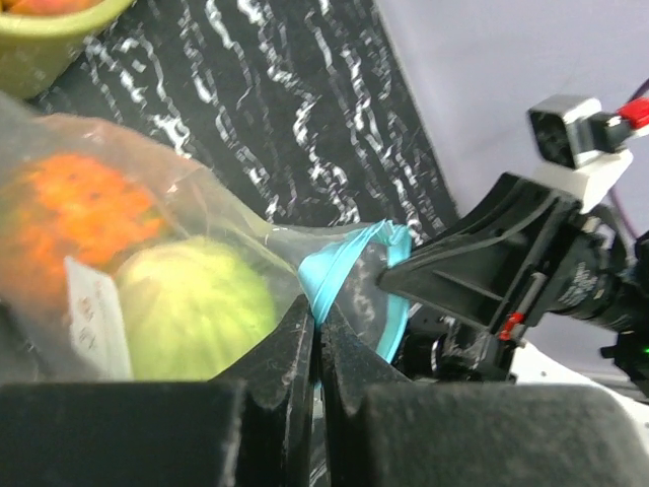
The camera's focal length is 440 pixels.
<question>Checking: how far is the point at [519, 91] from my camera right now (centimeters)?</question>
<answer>About 61.7 cm from the camera.</answer>
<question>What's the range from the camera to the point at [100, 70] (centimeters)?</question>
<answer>Around 38.4 cm.</answer>
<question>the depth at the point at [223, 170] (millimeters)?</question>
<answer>I'd say 452 mm.</answer>
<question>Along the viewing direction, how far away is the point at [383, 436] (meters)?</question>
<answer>Roughly 0.032 m.</answer>
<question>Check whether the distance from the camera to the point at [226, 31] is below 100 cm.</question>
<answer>yes</answer>
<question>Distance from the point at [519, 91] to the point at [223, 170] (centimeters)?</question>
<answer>Approximately 43.6 cm.</answer>
